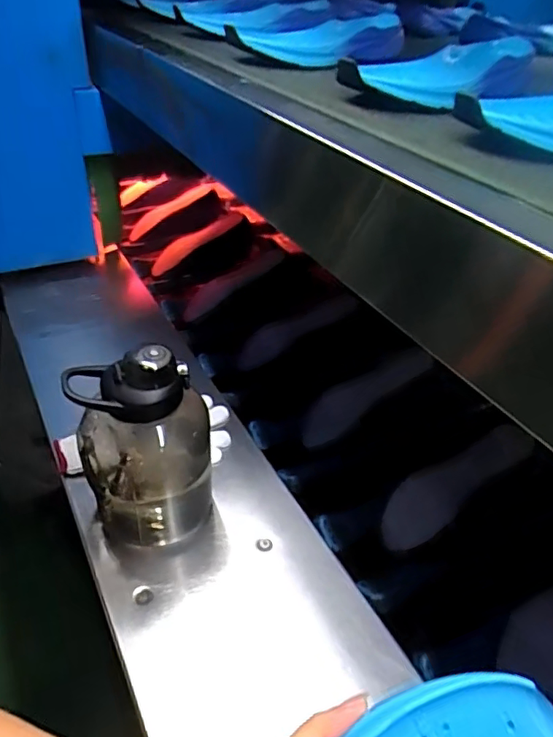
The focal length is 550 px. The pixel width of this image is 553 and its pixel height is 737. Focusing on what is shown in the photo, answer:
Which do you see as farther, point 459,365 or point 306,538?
point 459,365

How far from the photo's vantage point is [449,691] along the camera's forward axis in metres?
0.257

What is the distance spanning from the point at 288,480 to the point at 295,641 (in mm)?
221

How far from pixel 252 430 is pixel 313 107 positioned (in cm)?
44.8

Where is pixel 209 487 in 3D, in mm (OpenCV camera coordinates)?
(-76, 135, 624)

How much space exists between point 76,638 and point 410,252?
4.085 feet

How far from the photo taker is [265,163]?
62.0 cm

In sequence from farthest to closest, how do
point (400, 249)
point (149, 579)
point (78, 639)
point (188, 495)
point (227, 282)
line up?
point (78, 639), point (227, 282), point (400, 249), point (188, 495), point (149, 579)

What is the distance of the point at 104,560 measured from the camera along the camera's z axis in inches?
22.47

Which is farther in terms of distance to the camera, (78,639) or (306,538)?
(78,639)

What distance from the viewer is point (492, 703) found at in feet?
0.842

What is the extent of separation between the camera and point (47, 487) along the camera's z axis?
1.192m

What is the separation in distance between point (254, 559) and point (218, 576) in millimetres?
42

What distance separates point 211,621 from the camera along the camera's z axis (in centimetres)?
55.0

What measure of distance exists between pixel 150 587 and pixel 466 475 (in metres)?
0.397

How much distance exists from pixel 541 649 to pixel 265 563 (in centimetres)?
28.8

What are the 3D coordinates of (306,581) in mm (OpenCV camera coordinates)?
(31, 226, 579)

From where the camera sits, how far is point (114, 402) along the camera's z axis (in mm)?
493

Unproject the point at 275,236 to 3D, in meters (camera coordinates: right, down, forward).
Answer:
(-0.003, -0.305, 1.262)

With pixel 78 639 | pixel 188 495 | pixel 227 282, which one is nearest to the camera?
pixel 188 495

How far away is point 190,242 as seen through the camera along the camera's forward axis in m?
1.130

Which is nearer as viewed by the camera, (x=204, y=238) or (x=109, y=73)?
(x=109, y=73)

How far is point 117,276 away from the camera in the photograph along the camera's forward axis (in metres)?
1.040
